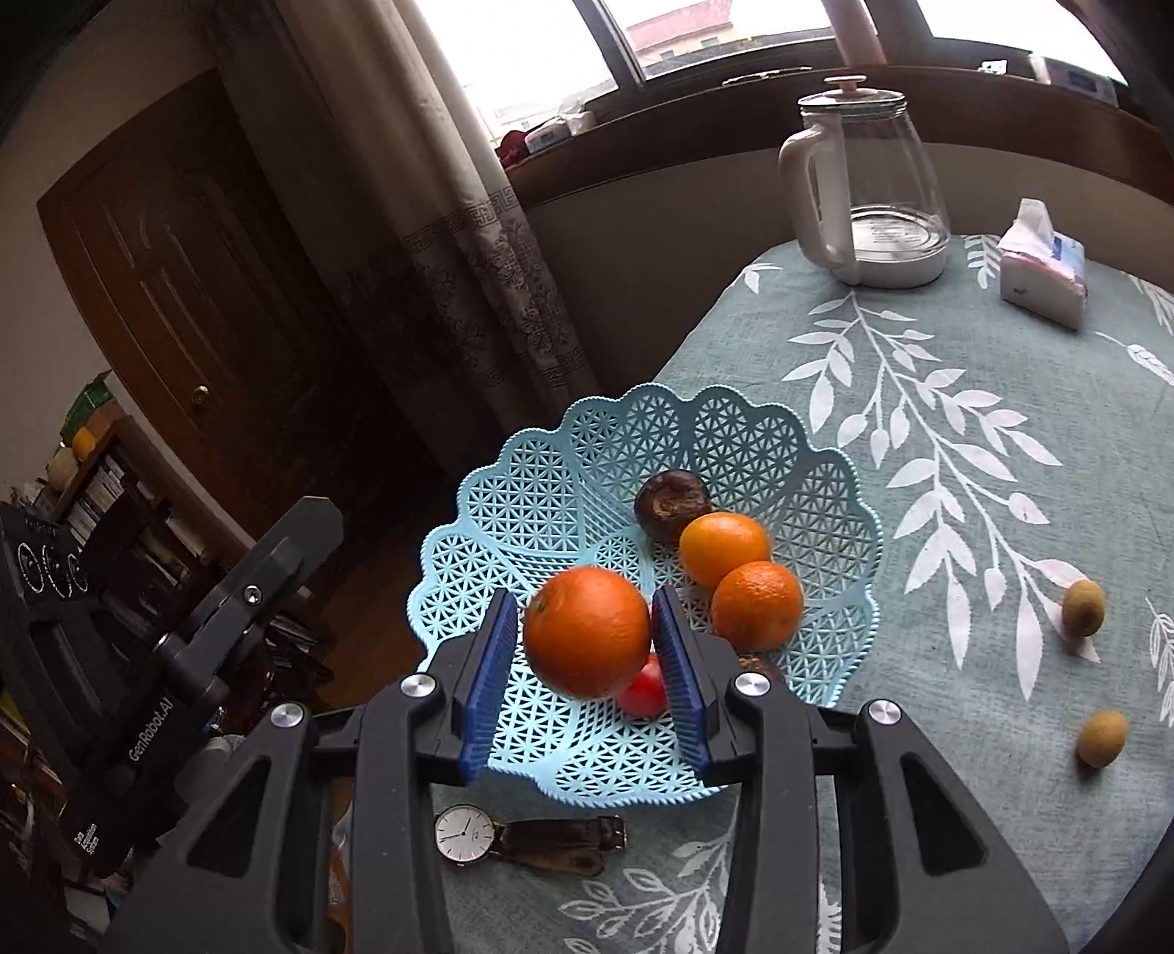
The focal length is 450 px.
Which is farther from the spot the photo was taken from, the light blue lattice basket or the orange seen at (585, 630)? the light blue lattice basket
Does a 70 mm opening suffice to grasp the orange seen at (585, 630) across its width? (yes/no) yes
How far is the wristwatch seen at (572, 846) located from the light blue lattice basket seen at (552, 505), in millimeters? about 189 mm
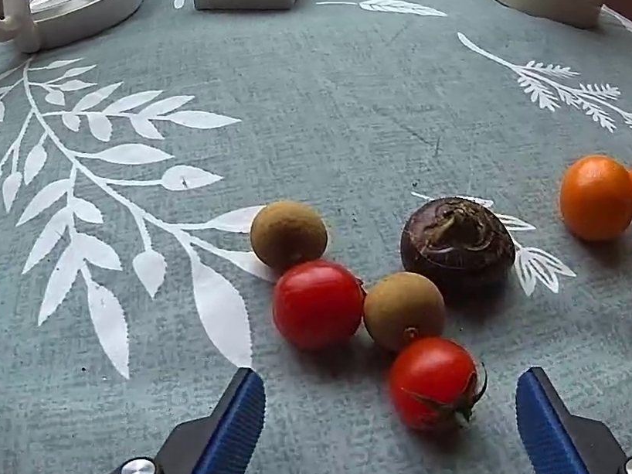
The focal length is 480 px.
Which is farther from the spot the photo was taken from, the tomato seen at (316, 298) or the small orange fruit seen at (595, 187)? the small orange fruit
Does a 10 mm opening suffice to grasp the tomato seen at (316, 298) across its width? (yes/no) no
How far is the tomato seen at (316, 298) located from the small orange fruit seen at (595, 187), in millimeters? about 125 mm
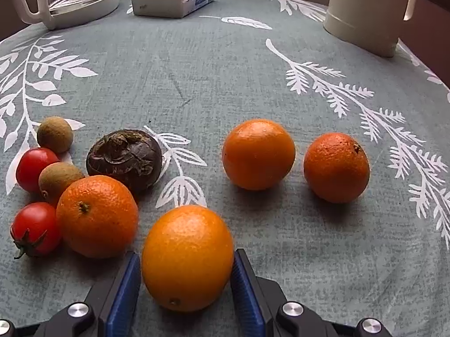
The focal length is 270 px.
Which is farther from the spot the photo was taken from, the large orange seen at (186, 257) or the red tomato seen at (34, 228)? the red tomato
Does a 50 mm opening suffice to grasp the large orange seen at (186, 257) across its width? (yes/no) yes
How far is the large orange seen at (186, 257) located from the red tomato seen at (34, 228), in millimeters? about 76 mm
